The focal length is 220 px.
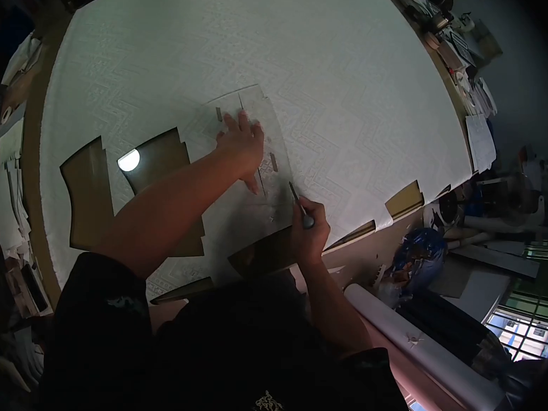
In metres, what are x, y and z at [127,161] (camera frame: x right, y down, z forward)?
(-1.335, -0.409, 1.633)

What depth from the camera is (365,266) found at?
1.517m

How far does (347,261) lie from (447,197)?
4.758 feet

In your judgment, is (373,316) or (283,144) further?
(373,316)

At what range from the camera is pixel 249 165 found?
1.118ft

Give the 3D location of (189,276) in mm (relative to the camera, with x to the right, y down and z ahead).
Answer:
(-176, 151, 414)

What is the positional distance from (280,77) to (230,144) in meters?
0.278

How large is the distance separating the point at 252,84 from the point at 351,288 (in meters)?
1.401

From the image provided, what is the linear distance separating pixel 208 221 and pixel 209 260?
0.268ft

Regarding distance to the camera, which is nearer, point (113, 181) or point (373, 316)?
point (113, 181)

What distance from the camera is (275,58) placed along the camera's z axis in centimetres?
46.6

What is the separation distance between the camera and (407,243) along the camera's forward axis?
1.569 metres

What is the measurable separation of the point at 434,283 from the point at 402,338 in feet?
3.029

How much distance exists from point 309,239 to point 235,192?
17.3 centimetres

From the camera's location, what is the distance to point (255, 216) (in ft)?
1.447

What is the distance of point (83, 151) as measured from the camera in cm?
36.9

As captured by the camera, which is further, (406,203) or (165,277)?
(406,203)

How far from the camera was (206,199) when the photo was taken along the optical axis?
262 millimetres

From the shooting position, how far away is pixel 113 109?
1.260 feet

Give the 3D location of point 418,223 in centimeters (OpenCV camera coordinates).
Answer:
(132.5, 16.4, 165.6)

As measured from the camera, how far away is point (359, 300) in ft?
3.965
